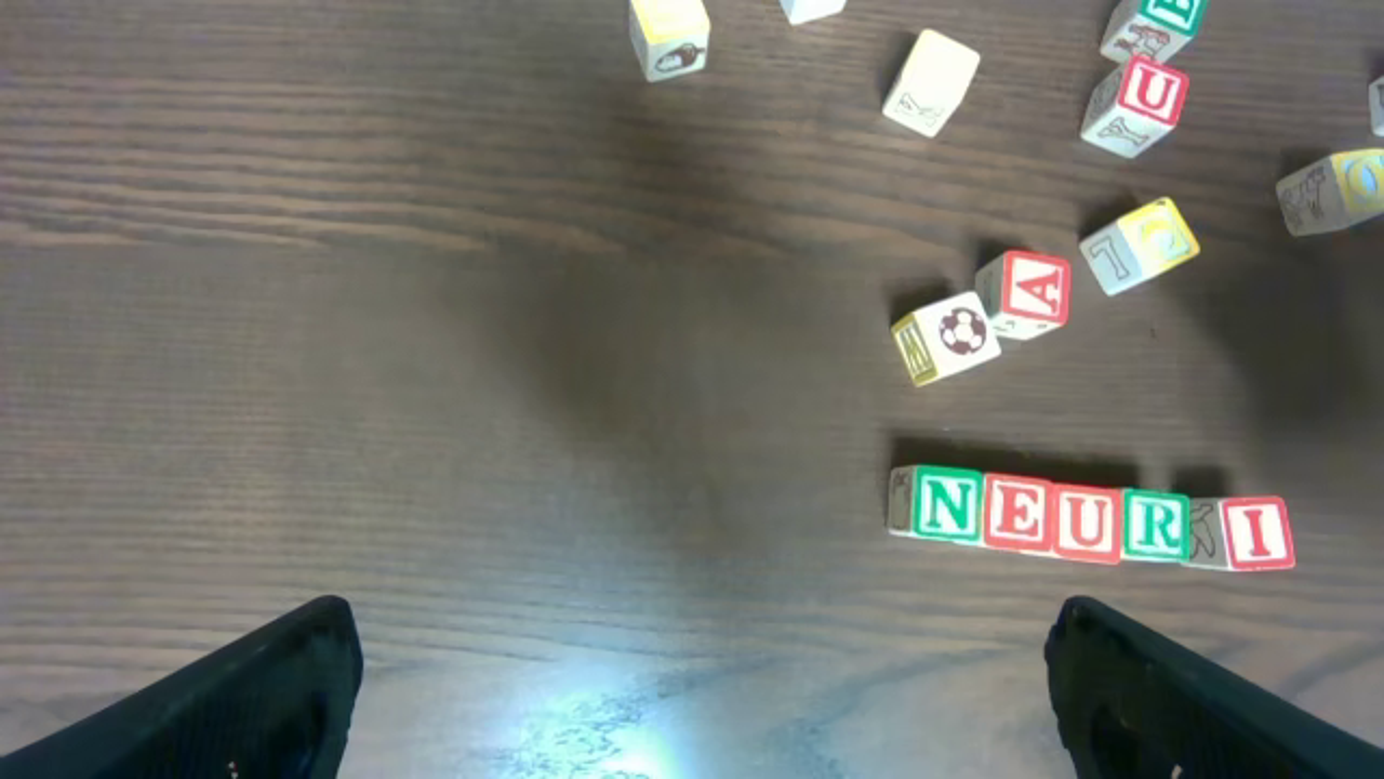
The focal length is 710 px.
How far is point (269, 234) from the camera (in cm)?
31.7
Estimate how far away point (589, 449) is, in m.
0.311
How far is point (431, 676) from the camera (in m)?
0.291
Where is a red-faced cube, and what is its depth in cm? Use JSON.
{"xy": [1021, 280], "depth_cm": 30.6}
